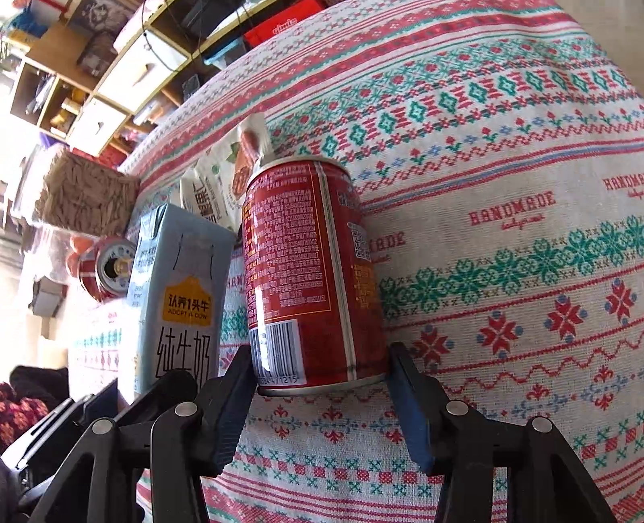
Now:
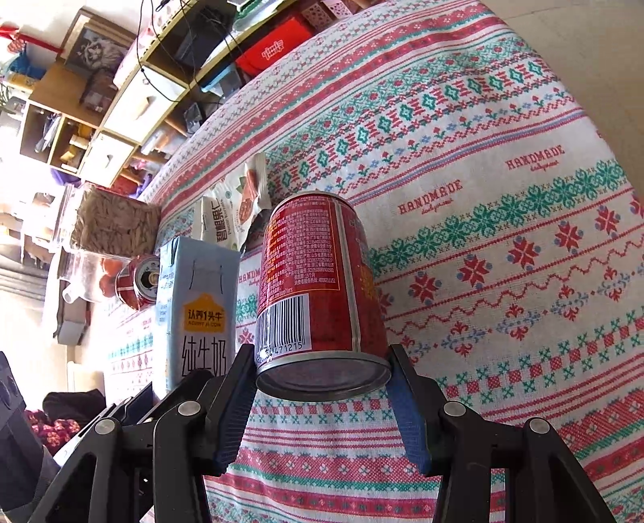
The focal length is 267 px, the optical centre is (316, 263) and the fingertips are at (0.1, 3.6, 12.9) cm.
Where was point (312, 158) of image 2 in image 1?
[343, 132]
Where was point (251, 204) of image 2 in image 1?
[249, 171]
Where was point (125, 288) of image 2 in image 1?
[89, 273]
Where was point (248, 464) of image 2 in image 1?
[227, 512]
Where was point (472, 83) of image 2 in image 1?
[556, 77]
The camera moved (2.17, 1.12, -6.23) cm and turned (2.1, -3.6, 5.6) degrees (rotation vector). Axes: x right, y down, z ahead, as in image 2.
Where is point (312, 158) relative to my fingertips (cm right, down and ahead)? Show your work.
Match in image 1: (343, 132)
Lens distortion: small
Corrected for the turn = (343, 132) rotated by (-2.1, 3.6, -5.6) degrees = (347, 140)
Disparity in x = 347 - 312 = 35 px
Pixels from centre = 347 - 316 = 31 px
Depth = (focal length * move right - pixels from centre * move ahead) / disparity = (267 * 2.17 - 31 * (-6.23)) / 35 = (579.39 - (-193.13)) / 35 = 772.52 / 35 = 22.1 cm
Right of the camera: about -0.3 cm
Down from the camera: about -9.2 cm
From the fingertips = (right, down, depth) - fingertips = (-0.3, -9.2, 22.1) - (0.1, 3.6, 12.9) = (-0.4, -12.8, 9.2) cm
Between the fingers? no
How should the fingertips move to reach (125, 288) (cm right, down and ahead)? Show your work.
Match in image 1: (89, 273)
Lens distortion: too large to triangulate
Depth: about 26.0 cm
Right of the camera: about -23.0 cm
Down from the camera: about 2.9 cm
From the fingertips = (right, down, depth) - fingertips = (-23.0, 2.9, 26.0) - (0.1, 3.6, 12.9) = (-23.1, -0.7, 13.1) cm
Between the fingers? no
